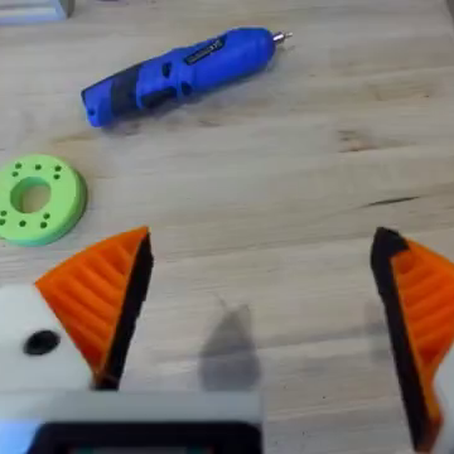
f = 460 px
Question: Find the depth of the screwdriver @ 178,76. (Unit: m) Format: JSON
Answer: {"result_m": 0.453}

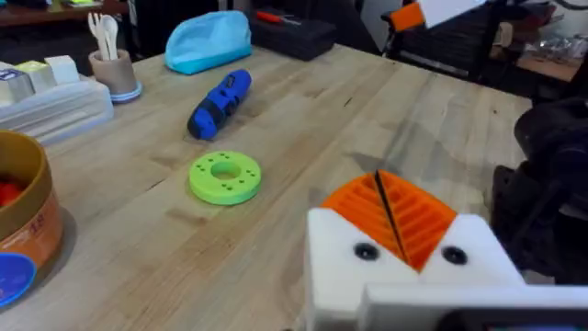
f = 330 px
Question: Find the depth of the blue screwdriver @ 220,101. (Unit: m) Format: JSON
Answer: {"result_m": 0.525}

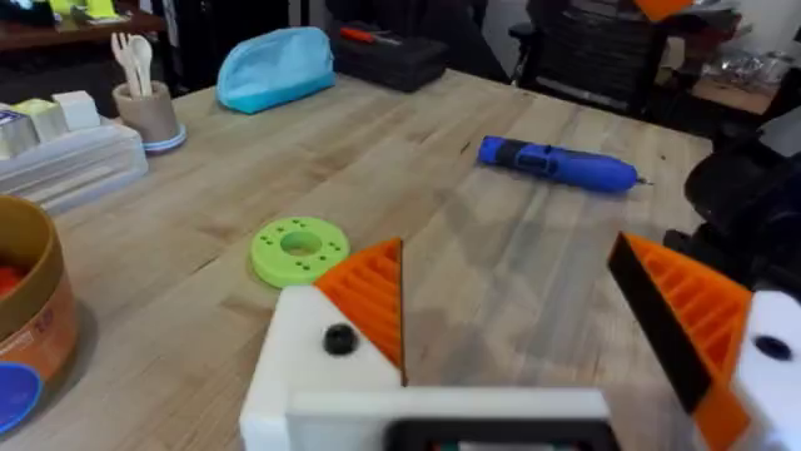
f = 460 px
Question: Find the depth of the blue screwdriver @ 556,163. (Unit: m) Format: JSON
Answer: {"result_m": 0.593}

